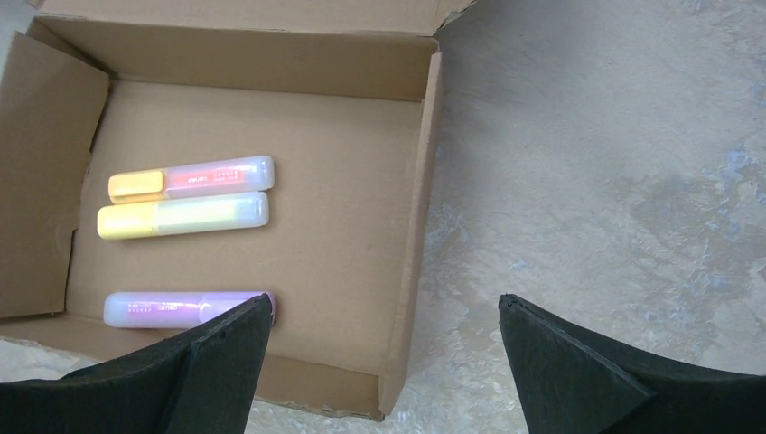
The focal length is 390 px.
Keeping the overhanging lid visible while masking the purple highlighter @ <134, 309>, from which side of the image should a card slide in: left or right?
left
To set a block down between the overhanging lid and the purple highlighter @ <134, 309> in the image, which side of the overhanging lid should it go on, right or left?
left
Nudging the yellow highlighter @ <224, 212> so it sits nearer the image's vertical centre line means moving it which way, left or right?
right
